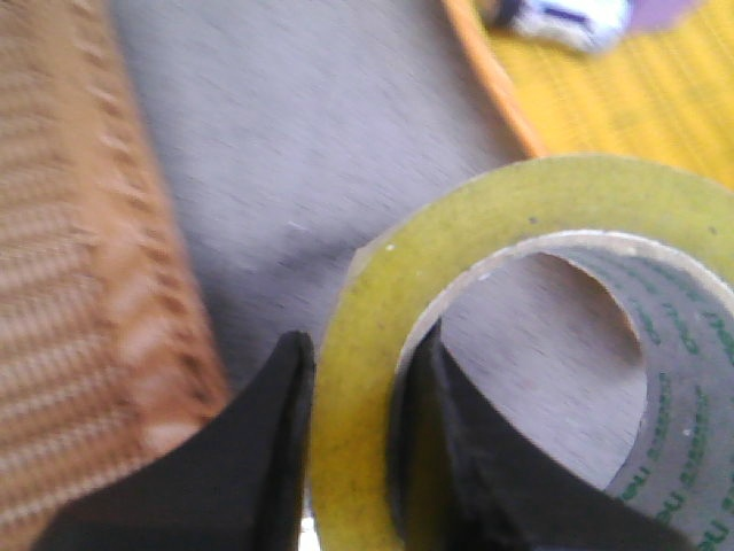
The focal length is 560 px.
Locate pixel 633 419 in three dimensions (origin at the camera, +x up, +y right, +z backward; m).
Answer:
(-0.094, 0.148, -0.316)

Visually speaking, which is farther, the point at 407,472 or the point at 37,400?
the point at 37,400

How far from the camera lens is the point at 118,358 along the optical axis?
0.848 feet

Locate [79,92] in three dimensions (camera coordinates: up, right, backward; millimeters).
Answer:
(71, -129, -254)

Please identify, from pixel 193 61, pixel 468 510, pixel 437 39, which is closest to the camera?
pixel 468 510

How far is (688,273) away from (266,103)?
0.268m

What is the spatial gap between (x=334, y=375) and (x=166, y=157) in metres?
0.239

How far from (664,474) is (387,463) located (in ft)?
0.261

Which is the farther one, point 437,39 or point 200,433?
point 437,39

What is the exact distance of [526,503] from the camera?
0.210ft

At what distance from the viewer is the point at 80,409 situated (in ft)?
0.819

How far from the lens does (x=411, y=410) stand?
0.341 feet

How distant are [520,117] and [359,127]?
0.323 feet

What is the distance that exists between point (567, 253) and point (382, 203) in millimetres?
209

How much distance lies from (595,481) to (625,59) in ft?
0.897

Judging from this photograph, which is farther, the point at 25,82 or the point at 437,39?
the point at 437,39

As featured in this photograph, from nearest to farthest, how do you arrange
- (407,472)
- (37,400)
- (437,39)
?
(407,472), (37,400), (437,39)

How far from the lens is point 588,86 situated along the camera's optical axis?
0.373 m

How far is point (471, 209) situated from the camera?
0.105 m

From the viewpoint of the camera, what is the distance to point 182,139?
31.4 cm

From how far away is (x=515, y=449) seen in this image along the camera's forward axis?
0.079 m

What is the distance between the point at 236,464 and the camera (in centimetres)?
6.9

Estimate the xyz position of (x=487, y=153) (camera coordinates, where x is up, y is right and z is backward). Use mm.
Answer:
(60, 74, -348)
